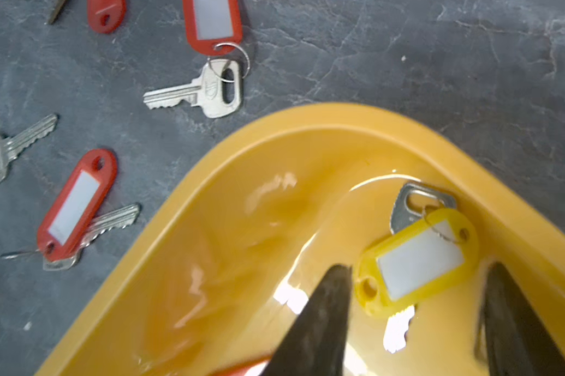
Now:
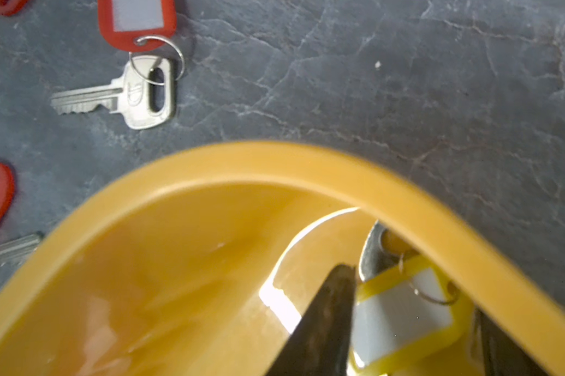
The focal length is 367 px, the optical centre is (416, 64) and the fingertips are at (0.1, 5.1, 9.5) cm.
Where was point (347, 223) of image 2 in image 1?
[378, 190]
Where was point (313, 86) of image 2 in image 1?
[352, 78]
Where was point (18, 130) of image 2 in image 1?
[118, 123]
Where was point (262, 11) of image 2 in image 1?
[309, 20]
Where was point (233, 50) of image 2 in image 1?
[288, 52]
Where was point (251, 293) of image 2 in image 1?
[301, 249]
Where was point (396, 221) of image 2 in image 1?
[430, 157]
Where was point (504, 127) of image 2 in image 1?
[507, 103]
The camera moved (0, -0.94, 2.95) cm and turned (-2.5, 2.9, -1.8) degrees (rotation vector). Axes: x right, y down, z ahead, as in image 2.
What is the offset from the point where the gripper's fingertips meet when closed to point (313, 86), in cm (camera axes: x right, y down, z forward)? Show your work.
In image 1: (352, 78)
Lens distortion: small
With the camera's turn undone = (352, 78) rotated by (2.5, -2.9, 1.8) degrees = (333, 60)
Disparity in y = 60 - 86 = -26 px
Pixels from centre = 60 - 64 = -4 px
Depth = (focal length · move down - pixels from centre · move ahead) / disparity = (367 · (-0.94) - (-4) · 2.95) / (-26) = (-344.98 - (-11.8)) / (-26) = -333.18 / (-26) = 12.8 cm
Right of the camera = (x - centre x) · depth / focal length = (313 - 416) · 12.8 / 367 = -3.6 cm
Down from the camera = (y - centre y) · depth / focal length = (86 - 64) · 12.8 / 367 = 0.8 cm
Offset = (right, down, depth) - fingertips = (-3.6, 0.8, 12.8) - (0.1, 5.1, 9.5) = (-3.7, -4.3, 3.3) cm
Between the fingers? no
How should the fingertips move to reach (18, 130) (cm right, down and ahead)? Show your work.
In image 1: (118, 123)
Lens distortion: small
With the camera's turn undone = (118, 123) rotated by (2.5, -2.9, 1.8) degrees = (86, 99)
Disparity in x = 86 - 18 = 68 px
Pixels from centre = 86 - 416 = -330 px
Depth = (focal length · move right - pixels from centre · move ahead) / disparity = (367 · 0 - (-330) · 2.95) / 68 = (0 - (-973.5)) / 68 = 973.5 / 68 = 14.3 cm
Right of the camera ≈ -15.5 cm
Down from the camera ≈ 2.4 cm
Offset = (right, down, depth) - fingertips = (-15.5, 2.4, 14.3) - (0.1, 5.1, 9.5) = (-15.6, -2.7, 4.8) cm
Between the fingers? no
